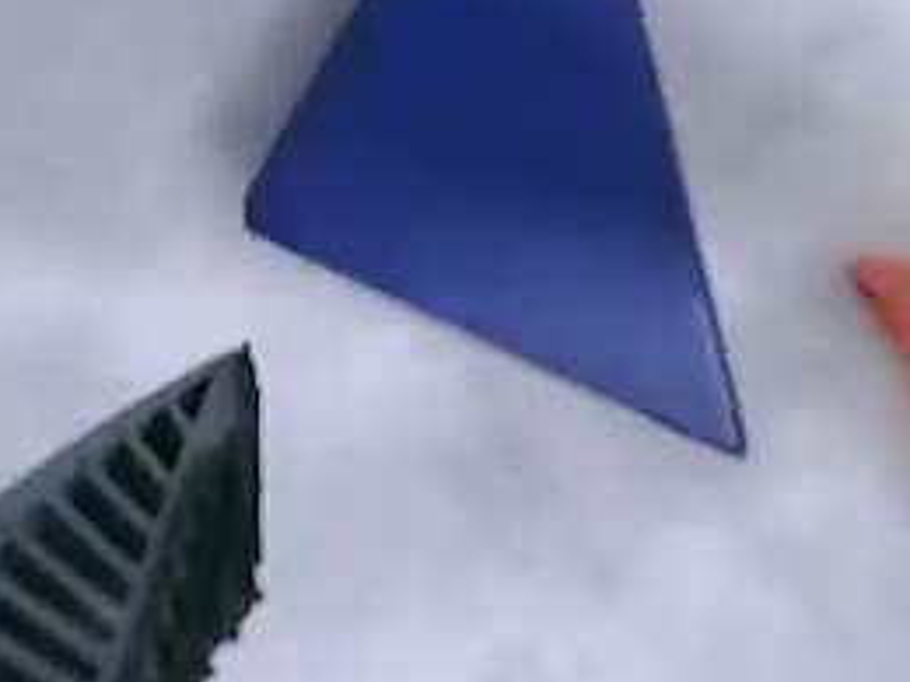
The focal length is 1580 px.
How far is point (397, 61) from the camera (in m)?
0.124
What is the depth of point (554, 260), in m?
0.129
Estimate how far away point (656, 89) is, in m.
0.124
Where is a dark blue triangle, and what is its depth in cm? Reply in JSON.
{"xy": [512, 134], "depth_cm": 12.6}
